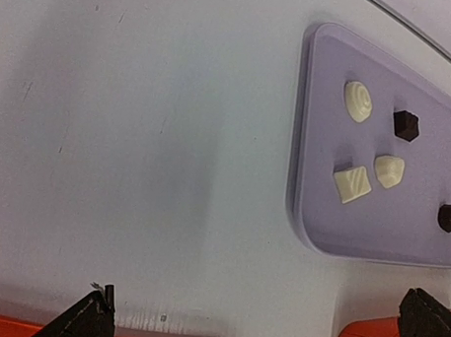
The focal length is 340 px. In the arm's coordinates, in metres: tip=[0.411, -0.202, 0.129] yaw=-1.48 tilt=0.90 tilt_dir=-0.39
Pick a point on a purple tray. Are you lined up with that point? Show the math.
Purple tray: at (390, 227)
Spot straight below the gripper: (158, 281)
Gap right in the image: about 0.209 m
Gap up in the image: about 0.040 m
Image right, in the arm's axes = (cos(yaw), sin(yaw)) = (cos(-1.48), sin(-1.48)) = (0.091, -0.996)
Image up, in the arm's axes = (-sin(yaw), cos(yaw)) = (0.996, 0.091)
Move = gap right * image right + gap up * image up = 0.209 * (0.091, -0.996) + 0.040 * (0.996, 0.091) = (0.059, -0.205) m
Goal = tip + move = (0.411, -0.202) + (0.059, -0.205) = (0.470, -0.407) m
Distance to move = sqrt(0.059^2 + (-0.205)^2) = 0.213 m
Lined up (within 0.02 m)? 0.213 >= 0.02, so no
